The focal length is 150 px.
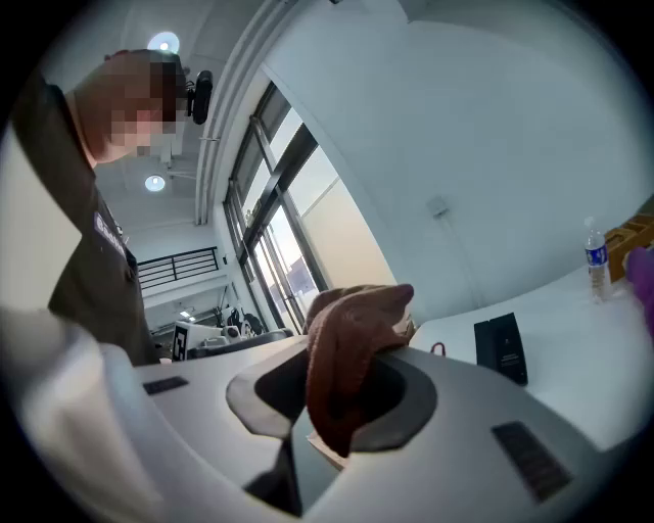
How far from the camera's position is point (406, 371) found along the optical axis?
0.061m

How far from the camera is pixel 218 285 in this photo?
3.705 metres

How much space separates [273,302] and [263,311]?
0.727 metres

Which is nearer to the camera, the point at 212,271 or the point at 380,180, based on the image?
the point at 380,180

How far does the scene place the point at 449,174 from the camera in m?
0.531

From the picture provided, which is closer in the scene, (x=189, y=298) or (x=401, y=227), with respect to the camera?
(x=401, y=227)

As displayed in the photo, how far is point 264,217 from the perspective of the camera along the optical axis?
222.6 cm

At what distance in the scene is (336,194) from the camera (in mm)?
1342

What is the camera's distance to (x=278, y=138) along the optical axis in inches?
73.30

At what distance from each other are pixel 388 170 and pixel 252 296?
3661 millimetres

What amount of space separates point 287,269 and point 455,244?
1.924m

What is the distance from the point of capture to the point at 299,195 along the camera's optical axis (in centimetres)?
172.0

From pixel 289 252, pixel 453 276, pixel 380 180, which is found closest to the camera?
pixel 453 276

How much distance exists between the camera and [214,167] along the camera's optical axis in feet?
9.145

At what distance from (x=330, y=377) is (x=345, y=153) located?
1.071 metres

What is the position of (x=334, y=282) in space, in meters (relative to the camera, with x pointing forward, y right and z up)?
(1.597, 0.038, -0.220)

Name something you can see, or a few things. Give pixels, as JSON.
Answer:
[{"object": "phone", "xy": [501, 348]}]

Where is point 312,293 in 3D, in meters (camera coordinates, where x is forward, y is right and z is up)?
(1.834, -0.228, -0.392)
